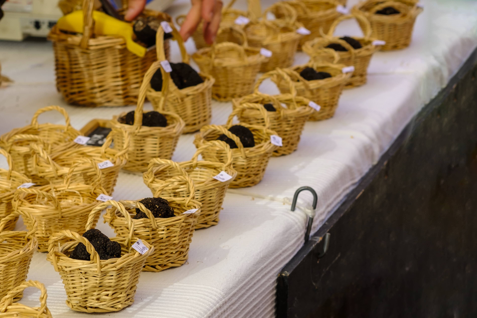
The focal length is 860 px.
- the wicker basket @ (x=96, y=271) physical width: 119 mm
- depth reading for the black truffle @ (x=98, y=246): 1051 mm
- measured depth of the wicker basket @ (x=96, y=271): 1017 mm
